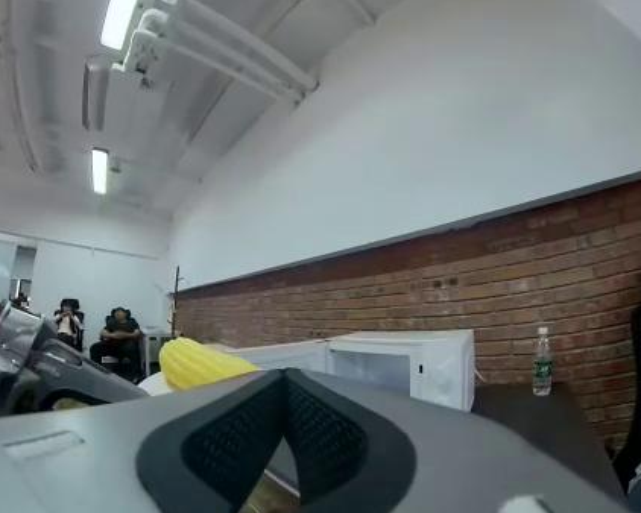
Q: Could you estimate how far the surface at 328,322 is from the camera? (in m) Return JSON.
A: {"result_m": 1.359}
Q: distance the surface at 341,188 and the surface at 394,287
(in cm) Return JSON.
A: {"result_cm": 60.5}
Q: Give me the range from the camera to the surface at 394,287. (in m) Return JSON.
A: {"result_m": 1.122}
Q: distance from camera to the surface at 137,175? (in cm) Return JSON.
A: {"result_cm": 285.2}
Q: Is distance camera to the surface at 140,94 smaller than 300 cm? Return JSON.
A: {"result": true}
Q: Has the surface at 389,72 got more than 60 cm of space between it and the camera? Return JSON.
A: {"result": true}
